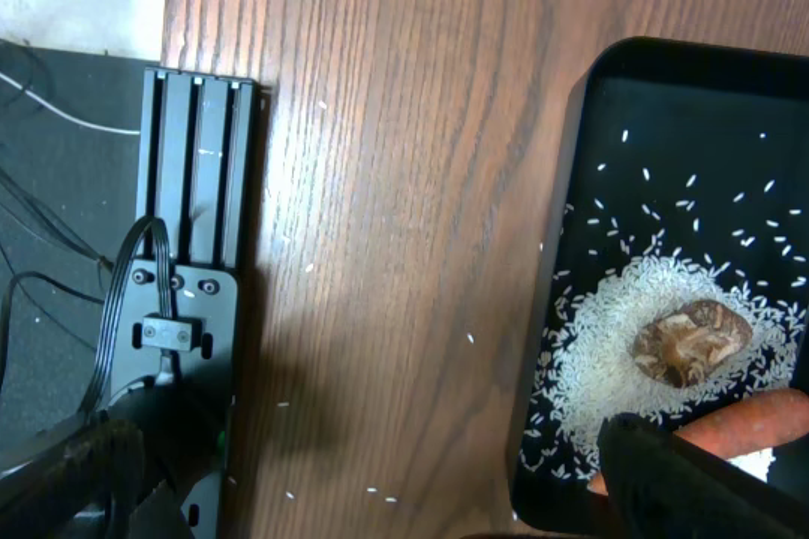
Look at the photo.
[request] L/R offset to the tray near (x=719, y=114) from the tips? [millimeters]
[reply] right: 195 millimeters
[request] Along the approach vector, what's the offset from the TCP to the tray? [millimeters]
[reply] roughly 210 millimeters
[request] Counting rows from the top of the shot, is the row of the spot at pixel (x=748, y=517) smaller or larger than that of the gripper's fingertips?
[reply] larger
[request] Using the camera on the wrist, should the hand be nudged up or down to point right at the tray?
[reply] up
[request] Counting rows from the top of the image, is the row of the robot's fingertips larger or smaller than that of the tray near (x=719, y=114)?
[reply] larger
